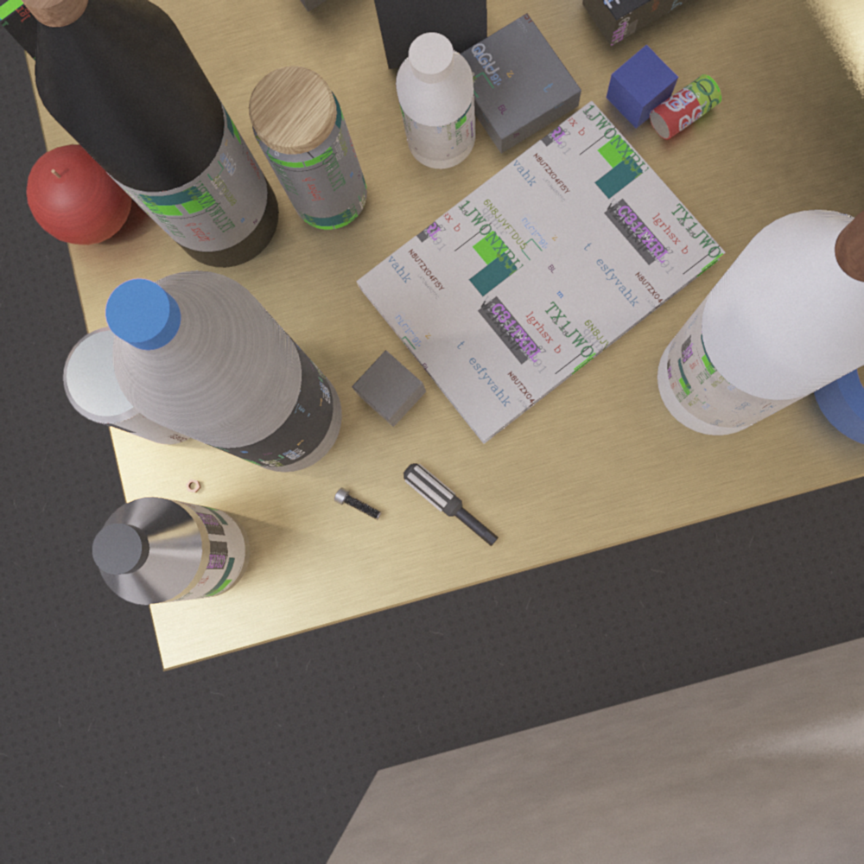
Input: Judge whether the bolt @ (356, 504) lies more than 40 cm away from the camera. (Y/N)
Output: Y
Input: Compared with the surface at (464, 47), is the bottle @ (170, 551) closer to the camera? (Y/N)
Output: Y
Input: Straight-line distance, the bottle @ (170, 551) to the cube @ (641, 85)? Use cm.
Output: 48.7 cm
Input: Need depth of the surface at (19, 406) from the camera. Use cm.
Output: 166.7 cm
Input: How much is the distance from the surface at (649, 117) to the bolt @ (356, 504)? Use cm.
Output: 38.6 cm
